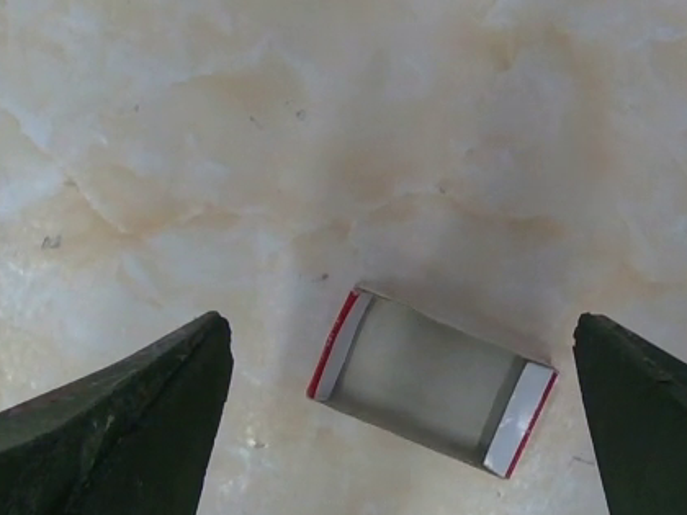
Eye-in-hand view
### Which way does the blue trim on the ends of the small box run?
The trim on the ends of the box is red, not blue, and it runs along the two short edges.

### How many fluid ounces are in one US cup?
8 fluid ounces

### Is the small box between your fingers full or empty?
It looks empty, with nothing visible inside it.

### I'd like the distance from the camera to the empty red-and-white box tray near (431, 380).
20.4 cm.

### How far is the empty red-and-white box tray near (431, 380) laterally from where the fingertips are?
Right by 0.6 cm.

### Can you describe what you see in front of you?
I see a small, shallow, open rectangular box with white and red ends, lying at an angle on a marbled cream and tan surface. There is nothing in the box, and a few small dark specks are scattered on the surface. My two dark gripper fingers come in from the lower left and lower right.

